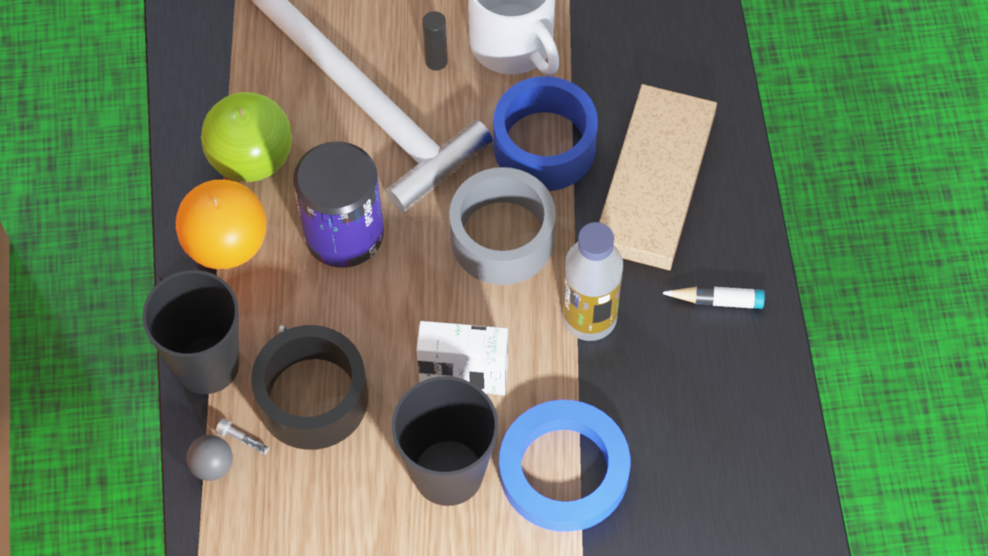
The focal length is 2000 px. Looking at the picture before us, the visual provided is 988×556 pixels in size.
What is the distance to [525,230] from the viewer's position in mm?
1852

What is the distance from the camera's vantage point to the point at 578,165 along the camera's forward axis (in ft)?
6.065

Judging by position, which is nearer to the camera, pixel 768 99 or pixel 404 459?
pixel 404 459

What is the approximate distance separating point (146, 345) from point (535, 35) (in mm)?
826

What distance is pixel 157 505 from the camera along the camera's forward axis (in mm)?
2389

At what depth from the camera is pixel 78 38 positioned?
2686mm

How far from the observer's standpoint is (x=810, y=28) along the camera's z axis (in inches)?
105.79

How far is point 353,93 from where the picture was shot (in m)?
1.897

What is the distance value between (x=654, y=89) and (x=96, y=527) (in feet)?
3.024

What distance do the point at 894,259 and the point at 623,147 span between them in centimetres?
77.6

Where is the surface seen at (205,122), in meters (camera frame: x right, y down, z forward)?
(-0.265, -0.143, 1.838)

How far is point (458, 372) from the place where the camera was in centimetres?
174.3

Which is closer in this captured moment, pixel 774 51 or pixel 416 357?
pixel 416 357

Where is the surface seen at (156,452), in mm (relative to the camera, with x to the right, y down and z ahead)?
(-409, 211, 2420)

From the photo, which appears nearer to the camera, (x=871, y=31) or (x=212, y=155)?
(x=212, y=155)

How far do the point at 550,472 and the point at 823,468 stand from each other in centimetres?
23.9

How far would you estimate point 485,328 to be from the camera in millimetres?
1717

